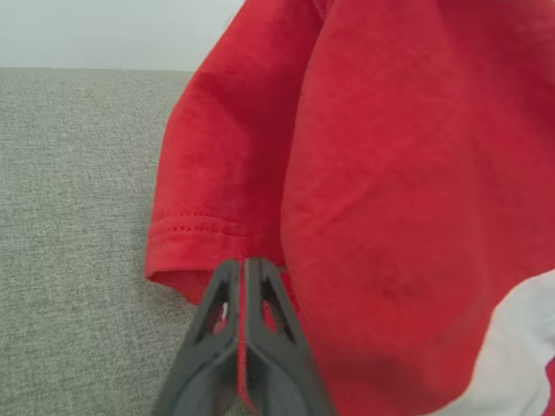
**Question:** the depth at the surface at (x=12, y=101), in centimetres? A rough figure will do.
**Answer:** 26 cm

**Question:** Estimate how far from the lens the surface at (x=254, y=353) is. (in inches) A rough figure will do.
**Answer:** 3 in

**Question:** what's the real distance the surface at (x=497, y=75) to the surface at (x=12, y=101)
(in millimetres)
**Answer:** 250 mm

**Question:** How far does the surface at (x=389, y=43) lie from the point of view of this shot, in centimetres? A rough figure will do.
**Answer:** 14 cm

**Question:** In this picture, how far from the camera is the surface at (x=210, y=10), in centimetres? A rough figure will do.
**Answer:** 51 cm

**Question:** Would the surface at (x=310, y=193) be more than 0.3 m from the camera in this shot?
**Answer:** nope

